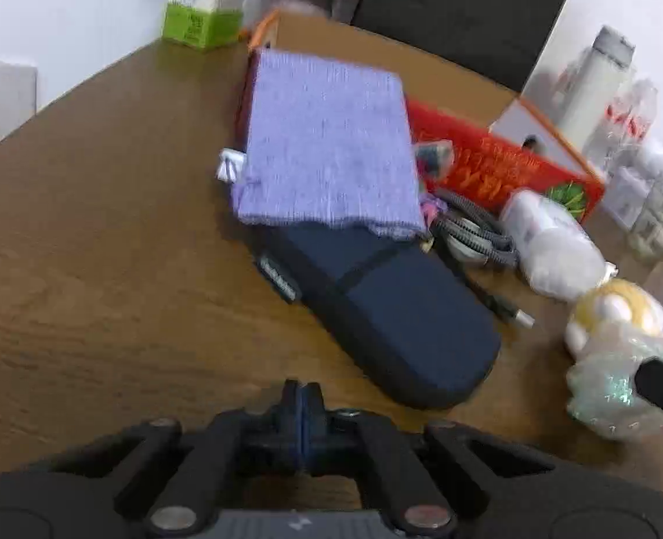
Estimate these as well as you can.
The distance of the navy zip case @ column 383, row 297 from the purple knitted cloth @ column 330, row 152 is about 3.4 inches.
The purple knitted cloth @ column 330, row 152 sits 8.8 inches from the camera.
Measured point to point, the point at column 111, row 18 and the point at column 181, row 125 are 20.5 inches apart.
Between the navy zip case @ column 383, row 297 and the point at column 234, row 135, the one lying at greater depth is the point at column 234, row 135.
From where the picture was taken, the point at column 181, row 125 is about 11.8 inches away.
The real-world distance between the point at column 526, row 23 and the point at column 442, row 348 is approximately 20.4 inches.
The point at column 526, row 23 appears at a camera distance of 18.7 inches.
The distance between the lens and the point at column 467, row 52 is 20.4 inches.
